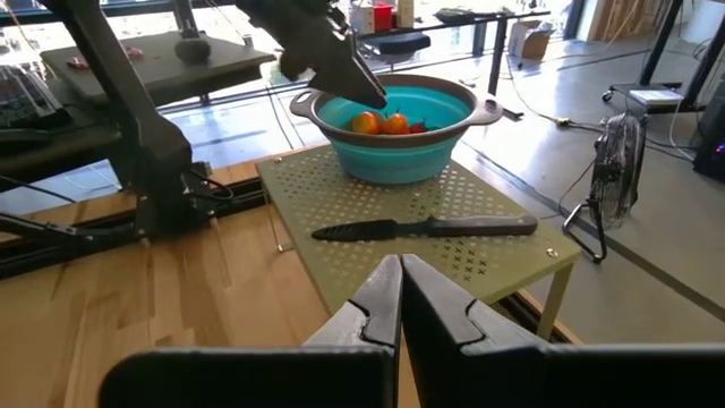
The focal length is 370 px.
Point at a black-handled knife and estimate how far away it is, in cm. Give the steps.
Position in the image: (378, 230)
Opposite edges: (314, 231), (537, 224)
Apparent span = sqrt((537 - 314)**2 + (231 - 224)**2) = 223 px
Real span ~ 21.3 cm
Distance from the camera = focal length * real span / apparent span = 370 * 21.3 / 223 = 35.3 cm
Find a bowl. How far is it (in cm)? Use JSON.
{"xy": [386, 159], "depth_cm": 37.8}
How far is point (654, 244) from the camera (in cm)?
178.1
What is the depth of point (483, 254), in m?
0.331
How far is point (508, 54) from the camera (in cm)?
423.7
